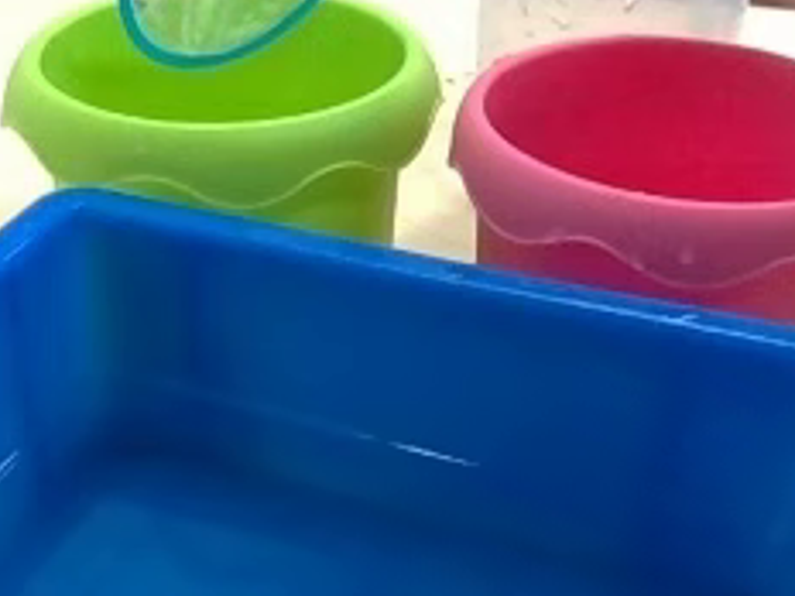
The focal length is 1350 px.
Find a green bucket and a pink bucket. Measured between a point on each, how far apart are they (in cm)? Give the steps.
Green bucket: at (296, 131), depth ≈ 32.6 cm
Pink bucket: at (700, 172), depth ≈ 36.4 cm
Gap in the image plane ≈ 10.8 cm
Depth gap = 36.4 - 32.6 = 3.8 cm
Distance = sqrt(gap in the image plane^2 + depth gap^2) = sqrt(10.8^2 + 3.8^2) = 11.4 cm
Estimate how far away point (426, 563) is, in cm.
30.9
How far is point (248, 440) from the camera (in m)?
0.325
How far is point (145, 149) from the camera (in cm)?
31.9
